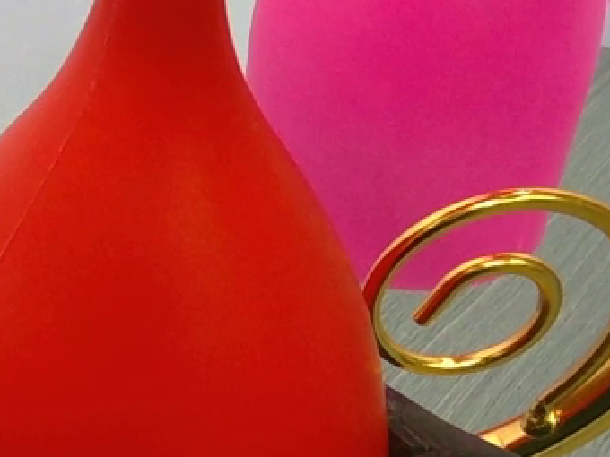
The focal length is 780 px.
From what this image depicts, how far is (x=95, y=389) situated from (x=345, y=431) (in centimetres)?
3.2

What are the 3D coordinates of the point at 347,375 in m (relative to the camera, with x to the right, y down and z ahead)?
(0.005, 0.017, 0.091)

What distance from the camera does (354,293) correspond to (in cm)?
9.7

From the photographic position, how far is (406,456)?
0.10 metres

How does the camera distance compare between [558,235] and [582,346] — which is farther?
[558,235]

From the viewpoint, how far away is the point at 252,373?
8.0cm

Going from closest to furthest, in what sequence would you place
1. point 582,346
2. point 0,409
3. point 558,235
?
point 0,409, point 582,346, point 558,235

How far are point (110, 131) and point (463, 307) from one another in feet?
1.33

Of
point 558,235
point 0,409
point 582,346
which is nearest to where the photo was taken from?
point 0,409

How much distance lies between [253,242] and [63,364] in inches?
0.92

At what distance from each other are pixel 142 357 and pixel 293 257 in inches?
0.82

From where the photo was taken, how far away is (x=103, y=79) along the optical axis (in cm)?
7.7

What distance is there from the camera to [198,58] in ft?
0.26

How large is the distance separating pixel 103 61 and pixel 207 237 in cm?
2.1

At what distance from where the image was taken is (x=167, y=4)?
0.251 ft

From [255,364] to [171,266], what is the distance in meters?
0.01

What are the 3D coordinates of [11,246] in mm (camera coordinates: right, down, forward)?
(-30, 2, 75)

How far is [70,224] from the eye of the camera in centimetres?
7.5

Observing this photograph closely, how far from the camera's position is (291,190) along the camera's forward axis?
0.09 meters

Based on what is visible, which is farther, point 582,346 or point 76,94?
point 582,346

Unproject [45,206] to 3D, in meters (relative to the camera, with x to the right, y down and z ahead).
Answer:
(-0.026, -0.002, 0.075)

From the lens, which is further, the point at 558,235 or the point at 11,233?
the point at 558,235

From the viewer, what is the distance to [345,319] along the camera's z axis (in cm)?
9.3
